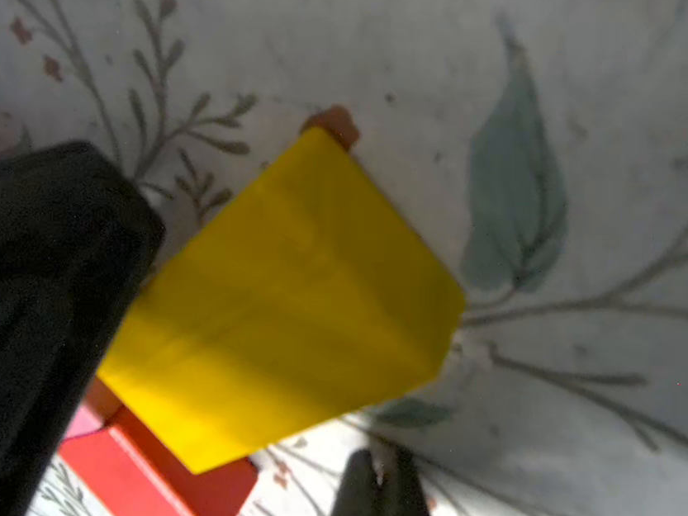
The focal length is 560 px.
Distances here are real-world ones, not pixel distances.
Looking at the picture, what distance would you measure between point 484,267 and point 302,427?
33 millimetres

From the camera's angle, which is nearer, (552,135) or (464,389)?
(552,135)

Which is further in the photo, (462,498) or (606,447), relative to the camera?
(462,498)

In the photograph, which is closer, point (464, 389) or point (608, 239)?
point (608, 239)

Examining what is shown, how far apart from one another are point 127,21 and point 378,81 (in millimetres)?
36

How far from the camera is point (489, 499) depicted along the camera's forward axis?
3.71 inches

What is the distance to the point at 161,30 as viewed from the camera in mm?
70

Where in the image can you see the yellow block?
(286, 314)

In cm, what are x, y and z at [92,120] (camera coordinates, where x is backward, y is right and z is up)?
(-8.7, -3.8, 2.0)

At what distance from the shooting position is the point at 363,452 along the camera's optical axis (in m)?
0.097

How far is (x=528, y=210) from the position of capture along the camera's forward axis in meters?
0.061

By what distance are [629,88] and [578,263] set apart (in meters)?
0.020

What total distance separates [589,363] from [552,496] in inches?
1.07

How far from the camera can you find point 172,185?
8.6 centimetres

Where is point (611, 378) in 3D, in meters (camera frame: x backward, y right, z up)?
(-0.069, 0.033, -0.013)

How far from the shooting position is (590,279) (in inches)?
2.47

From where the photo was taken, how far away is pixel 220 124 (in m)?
0.075

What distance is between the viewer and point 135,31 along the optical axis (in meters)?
0.073
